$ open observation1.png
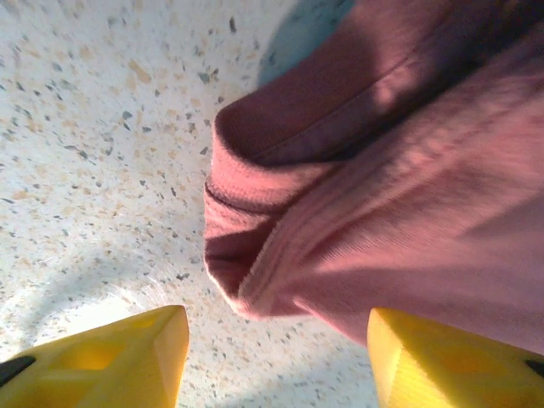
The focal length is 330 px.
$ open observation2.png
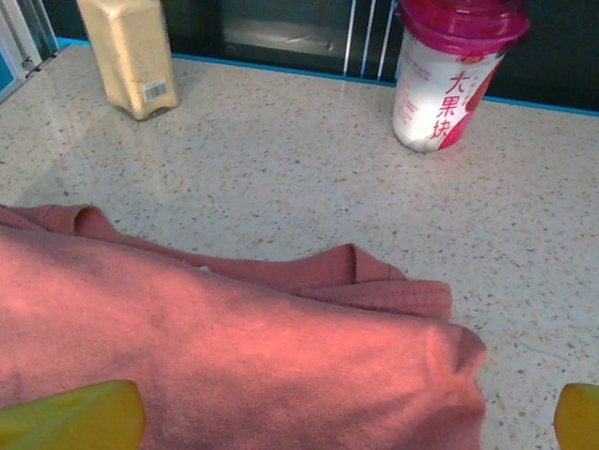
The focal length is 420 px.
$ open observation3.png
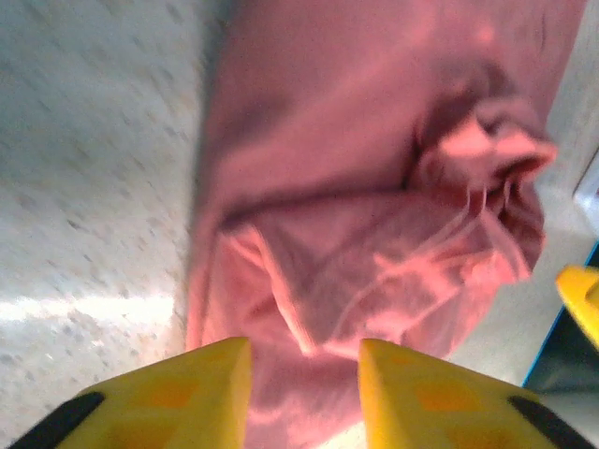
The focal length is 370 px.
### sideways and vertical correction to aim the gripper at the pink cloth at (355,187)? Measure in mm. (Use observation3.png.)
right by 22 / up by 13

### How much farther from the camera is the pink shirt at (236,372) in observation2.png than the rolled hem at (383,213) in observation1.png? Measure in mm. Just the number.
98

